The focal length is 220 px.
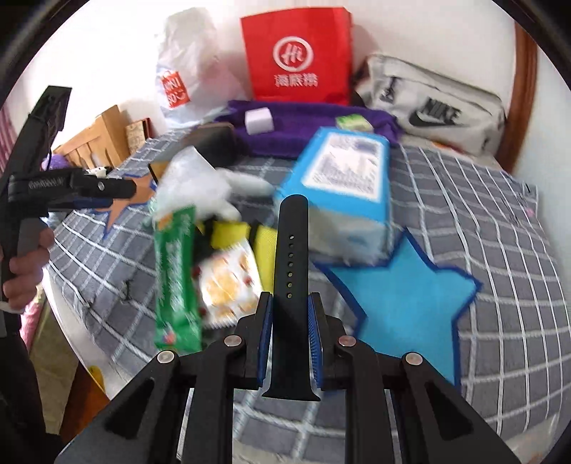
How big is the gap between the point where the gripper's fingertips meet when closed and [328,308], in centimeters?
4.7

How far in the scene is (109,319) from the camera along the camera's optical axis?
0.525 feet

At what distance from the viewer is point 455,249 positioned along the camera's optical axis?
175mm

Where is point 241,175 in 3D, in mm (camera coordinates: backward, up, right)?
(-218, 70, -50)

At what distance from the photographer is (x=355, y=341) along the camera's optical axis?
7.6cm

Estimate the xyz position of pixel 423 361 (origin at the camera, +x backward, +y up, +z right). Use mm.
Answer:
(-61, -43, 49)

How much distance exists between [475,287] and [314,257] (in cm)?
16.2

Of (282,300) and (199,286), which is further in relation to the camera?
(199,286)

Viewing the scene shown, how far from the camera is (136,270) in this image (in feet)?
0.658

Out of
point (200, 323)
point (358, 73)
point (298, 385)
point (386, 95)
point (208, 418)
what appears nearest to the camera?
point (208, 418)

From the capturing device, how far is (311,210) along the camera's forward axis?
0.165m

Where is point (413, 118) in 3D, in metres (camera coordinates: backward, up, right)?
(-0.348, 0.256, 0.253)

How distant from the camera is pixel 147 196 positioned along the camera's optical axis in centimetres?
29.4

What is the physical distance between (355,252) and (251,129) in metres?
0.321

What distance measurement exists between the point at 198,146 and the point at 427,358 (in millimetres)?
332

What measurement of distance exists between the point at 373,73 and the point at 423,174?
264 mm

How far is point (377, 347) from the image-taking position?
0.454 ft

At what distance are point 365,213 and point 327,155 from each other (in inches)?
3.35

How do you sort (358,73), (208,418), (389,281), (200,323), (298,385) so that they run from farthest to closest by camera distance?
(358,73) > (389,281) > (200,323) > (298,385) > (208,418)

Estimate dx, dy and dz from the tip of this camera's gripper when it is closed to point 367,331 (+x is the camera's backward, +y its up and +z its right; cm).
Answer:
(-1.9, -2.9, 5.7)

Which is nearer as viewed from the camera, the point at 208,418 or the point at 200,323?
the point at 208,418

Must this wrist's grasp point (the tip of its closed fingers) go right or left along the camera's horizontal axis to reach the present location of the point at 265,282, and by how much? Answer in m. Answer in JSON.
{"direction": "left", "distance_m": 0.019}

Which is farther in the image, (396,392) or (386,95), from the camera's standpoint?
(386,95)

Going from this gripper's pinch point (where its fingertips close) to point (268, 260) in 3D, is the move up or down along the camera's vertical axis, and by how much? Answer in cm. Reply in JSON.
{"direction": "up", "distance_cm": 2.3}

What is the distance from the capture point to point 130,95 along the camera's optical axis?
22.97 inches

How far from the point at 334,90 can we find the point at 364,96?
0.226ft

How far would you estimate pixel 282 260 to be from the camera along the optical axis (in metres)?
0.135
